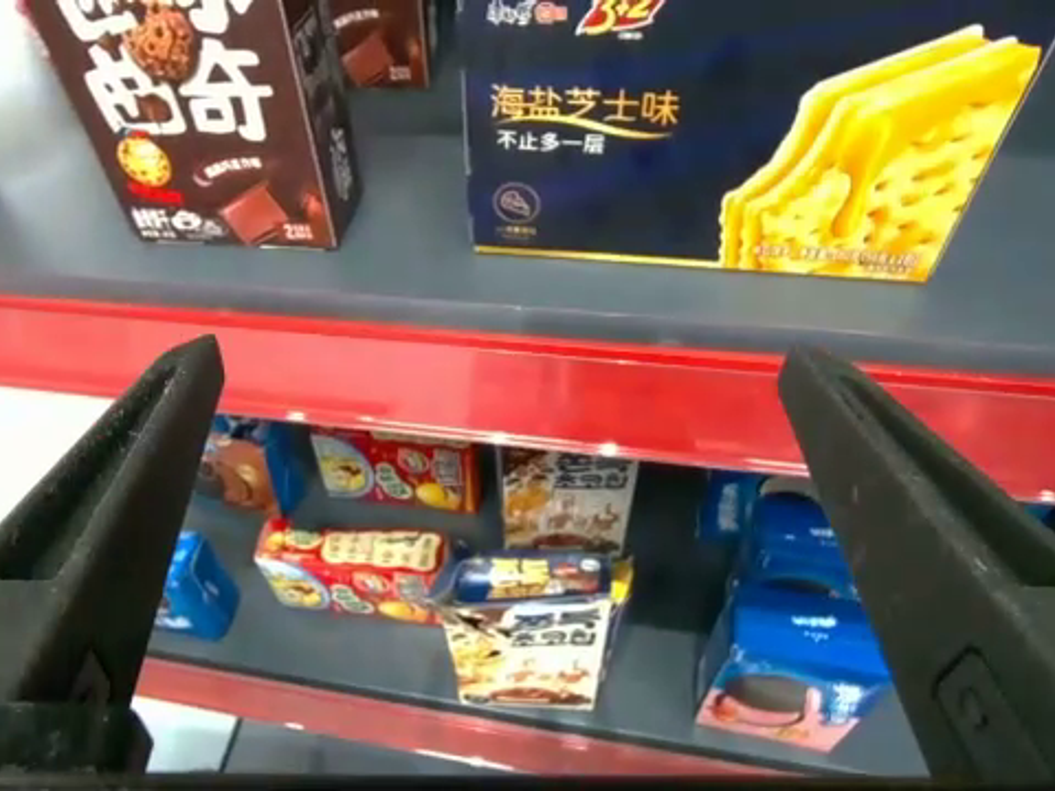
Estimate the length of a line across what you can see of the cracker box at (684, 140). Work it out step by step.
True size: about 15.4 cm
Edges: (469, 140), (996, 140)
Size in pixels = 996 - 469 = 527 px
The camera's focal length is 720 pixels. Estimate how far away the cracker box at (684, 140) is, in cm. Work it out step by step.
Distance = focal length * true size / size in pixels = 720 * 15.4 / 527 = 21.0 cm
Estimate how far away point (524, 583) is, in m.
0.45
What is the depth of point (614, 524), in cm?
57.7
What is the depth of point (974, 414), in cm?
21.9
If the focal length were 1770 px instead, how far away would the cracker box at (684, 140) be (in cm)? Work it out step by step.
Distance = focal length * true size / size in pixels = 1770 * 15.4 / 527 = 51.7 cm
